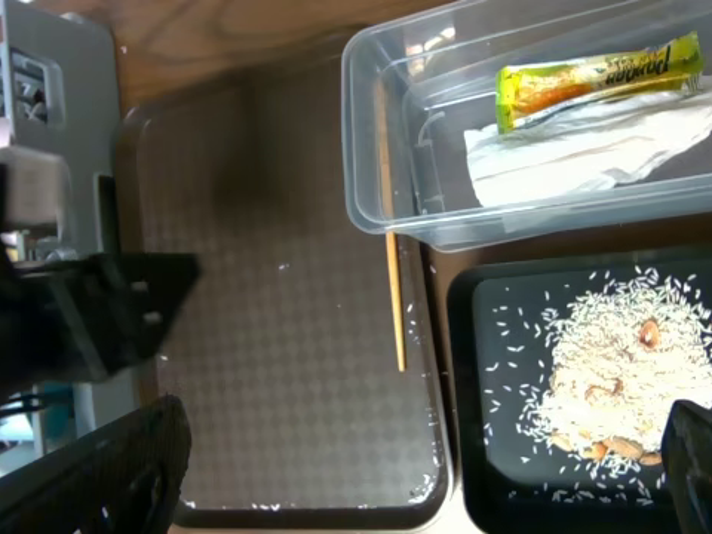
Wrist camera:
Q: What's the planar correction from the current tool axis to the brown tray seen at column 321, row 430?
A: 8.5 cm left and 22.4 cm down
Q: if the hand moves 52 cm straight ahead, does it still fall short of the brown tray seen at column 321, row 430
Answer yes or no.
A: no
